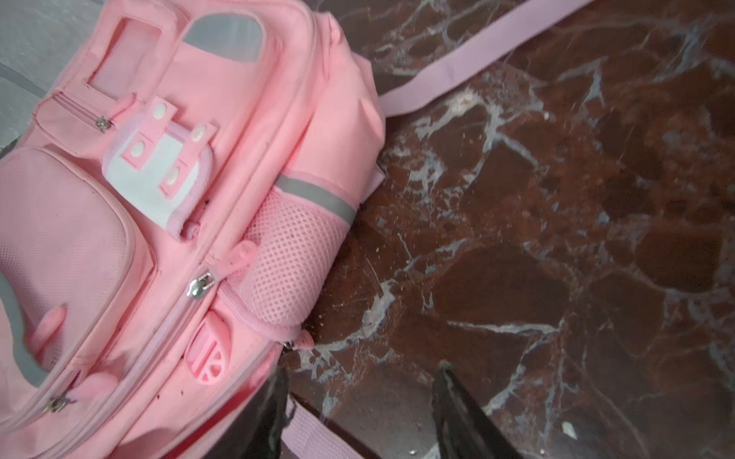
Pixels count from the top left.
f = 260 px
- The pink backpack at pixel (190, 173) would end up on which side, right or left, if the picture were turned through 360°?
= left
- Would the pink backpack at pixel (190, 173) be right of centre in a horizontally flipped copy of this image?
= yes
